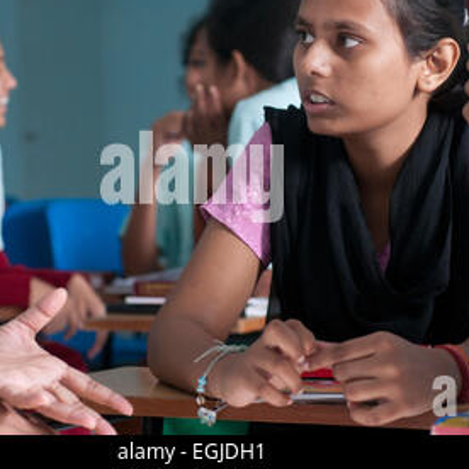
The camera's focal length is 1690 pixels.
Question: Before I go further, how long is the beaded bracelet at x=203, y=381?
Answer: Roughly 0.09 m.

Question: What is the depth value of the beaded bracelet at x=203, y=381?
Answer: Roughly 1.84 m.

